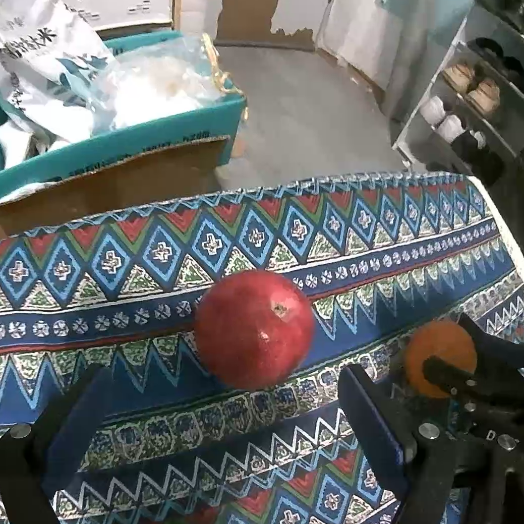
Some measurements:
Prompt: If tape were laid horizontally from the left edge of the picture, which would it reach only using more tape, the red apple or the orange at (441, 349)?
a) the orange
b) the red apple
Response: a

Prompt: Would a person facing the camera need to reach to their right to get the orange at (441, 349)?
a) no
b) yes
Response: a

